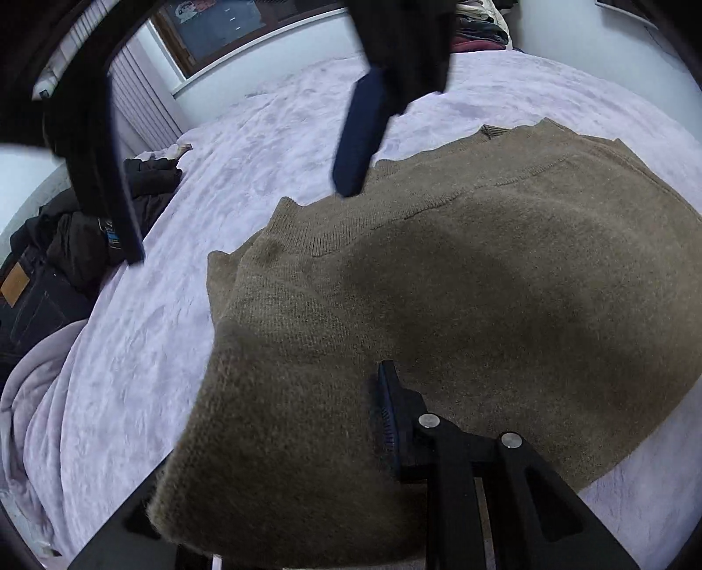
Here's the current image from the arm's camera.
Pixel (565, 267) appears at a camera distance of 0.109 meters.
Pixel (278, 217) appears at a camera distance of 0.204 meters.
Pixel (508, 238) appears at a camera distance of 0.132 meters.
Pixel (564, 430) appears at a camera distance of 0.079 meters.
Pixel (567, 307) appears at a camera distance of 0.102 meters.
Pixel (520, 332) appears at a camera distance of 0.110 meters.
From the viewpoint of this photo, pixel (125, 314) is 0.283 meters away.
